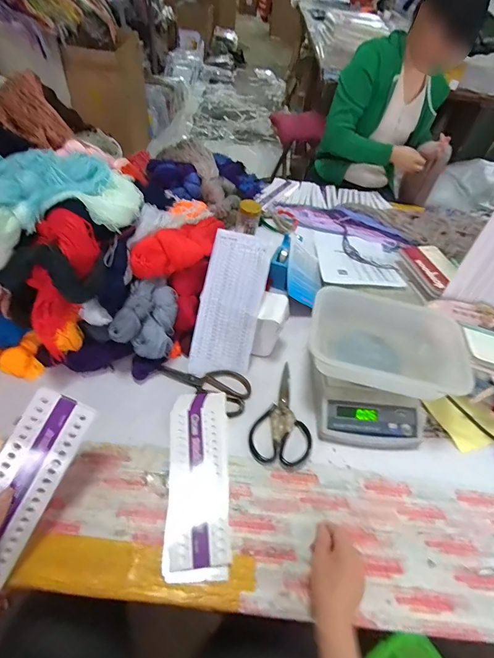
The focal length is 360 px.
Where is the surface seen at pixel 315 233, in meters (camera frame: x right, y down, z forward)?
(0.220, -0.310, 1.149)

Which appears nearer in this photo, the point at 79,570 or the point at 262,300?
the point at 79,570

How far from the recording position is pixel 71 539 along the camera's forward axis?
0.51m

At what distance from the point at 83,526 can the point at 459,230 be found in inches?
52.03

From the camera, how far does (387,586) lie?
0.51 meters

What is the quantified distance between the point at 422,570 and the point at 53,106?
141.0 centimetres

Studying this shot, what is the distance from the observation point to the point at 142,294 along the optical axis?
0.67 metres

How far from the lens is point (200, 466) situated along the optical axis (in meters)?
0.59

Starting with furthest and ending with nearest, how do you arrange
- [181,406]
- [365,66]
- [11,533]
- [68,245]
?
1. [365,66]
2. [181,406]
3. [68,245]
4. [11,533]

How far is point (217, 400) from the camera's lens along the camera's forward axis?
0.67 meters

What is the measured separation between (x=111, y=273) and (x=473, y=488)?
0.74m

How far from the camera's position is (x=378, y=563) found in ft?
1.75

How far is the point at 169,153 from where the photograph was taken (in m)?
1.21

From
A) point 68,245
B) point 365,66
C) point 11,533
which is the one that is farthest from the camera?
point 365,66

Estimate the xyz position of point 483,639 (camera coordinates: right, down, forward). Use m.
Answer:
(0.320, 0.420, 0.483)

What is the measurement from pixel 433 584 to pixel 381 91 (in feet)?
4.54

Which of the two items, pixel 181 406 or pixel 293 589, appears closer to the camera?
pixel 293 589

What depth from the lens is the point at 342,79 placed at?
1.24 m

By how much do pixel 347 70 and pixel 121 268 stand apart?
44.05 inches

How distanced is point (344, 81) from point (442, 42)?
33.1 cm

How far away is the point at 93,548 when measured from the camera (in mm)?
506

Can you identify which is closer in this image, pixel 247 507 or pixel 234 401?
pixel 247 507

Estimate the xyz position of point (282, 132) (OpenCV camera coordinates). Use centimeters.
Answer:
(23.8, -131.8, 238.8)
